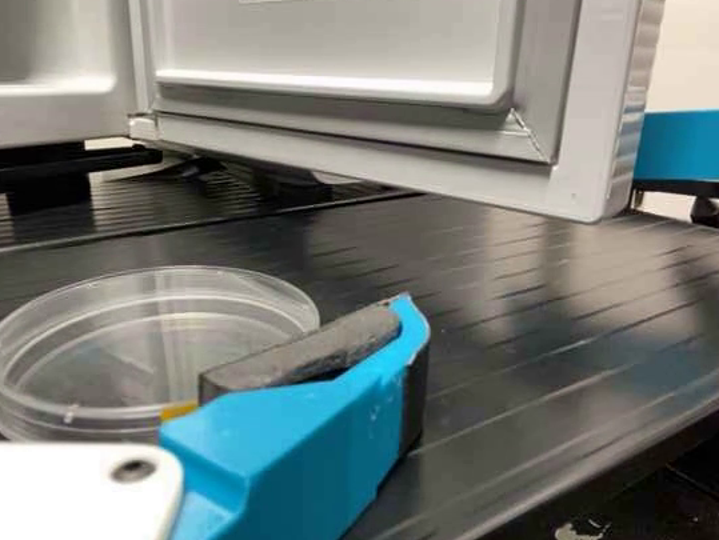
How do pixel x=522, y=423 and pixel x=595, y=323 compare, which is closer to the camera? pixel x=522, y=423
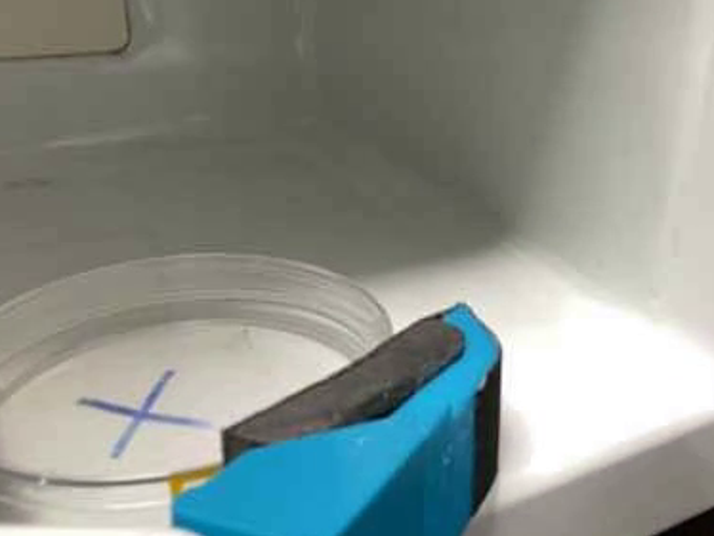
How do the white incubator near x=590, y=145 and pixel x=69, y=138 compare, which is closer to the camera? the white incubator near x=590, y=145
